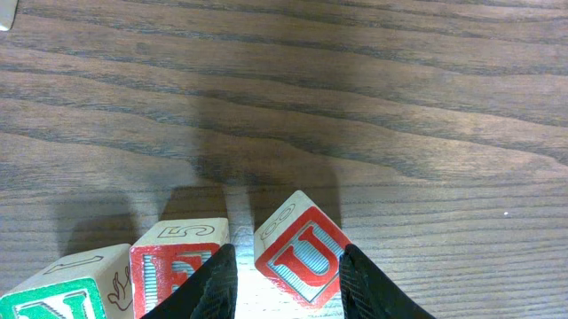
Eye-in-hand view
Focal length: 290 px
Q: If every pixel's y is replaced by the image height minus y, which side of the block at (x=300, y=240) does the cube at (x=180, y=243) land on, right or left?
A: left
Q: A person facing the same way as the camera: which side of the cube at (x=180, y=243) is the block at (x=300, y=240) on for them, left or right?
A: right
